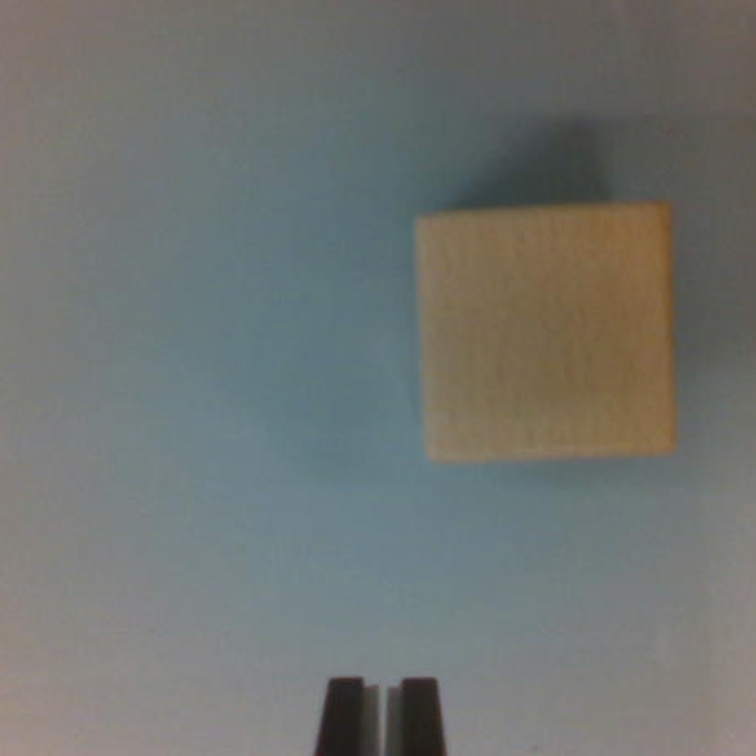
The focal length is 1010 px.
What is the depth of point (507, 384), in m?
0.177
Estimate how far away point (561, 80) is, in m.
0.216
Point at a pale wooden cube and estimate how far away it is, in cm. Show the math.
Location: (545, 334)
Edge pixels: (542, 206), (552, 458)
Size in the image = sqrt((552 - 542)**2 + (458 - 206)**2) = 252 px
Physical size ~ 4.4 cm
Distance = focal length * physical size / size in the image = 1010 * 4.4 / 252 = 17.6 cm
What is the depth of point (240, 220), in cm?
21.9
